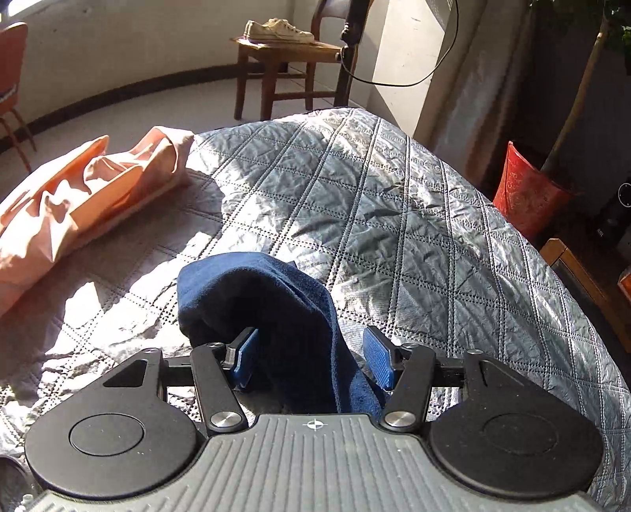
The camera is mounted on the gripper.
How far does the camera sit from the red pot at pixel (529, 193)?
58.9 centimeters

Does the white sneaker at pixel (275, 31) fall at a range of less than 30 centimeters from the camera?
No

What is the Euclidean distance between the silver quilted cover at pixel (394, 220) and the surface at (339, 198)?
5.7 centimeters

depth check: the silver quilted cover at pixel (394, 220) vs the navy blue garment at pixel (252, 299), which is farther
The silver quilted cover

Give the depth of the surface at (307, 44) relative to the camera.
87.4 centimeters

